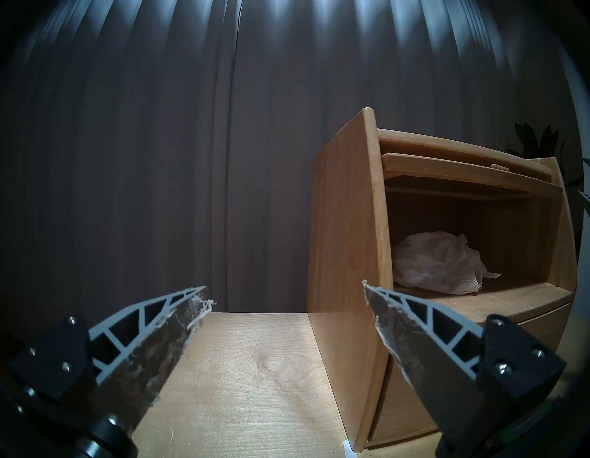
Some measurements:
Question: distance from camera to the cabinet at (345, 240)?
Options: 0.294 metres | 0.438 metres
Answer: 0.294 metres

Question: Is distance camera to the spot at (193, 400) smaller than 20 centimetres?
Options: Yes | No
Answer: No

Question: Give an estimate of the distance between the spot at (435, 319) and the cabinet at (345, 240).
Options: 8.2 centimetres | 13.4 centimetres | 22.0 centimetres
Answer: 22.0 centimetres

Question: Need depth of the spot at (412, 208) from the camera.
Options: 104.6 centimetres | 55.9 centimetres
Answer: 55.9 centimetres

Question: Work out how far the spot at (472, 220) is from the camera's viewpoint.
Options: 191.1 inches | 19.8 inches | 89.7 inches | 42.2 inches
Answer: 19.8 inches

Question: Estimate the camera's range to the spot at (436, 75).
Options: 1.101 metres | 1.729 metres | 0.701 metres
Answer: 1.101 metres

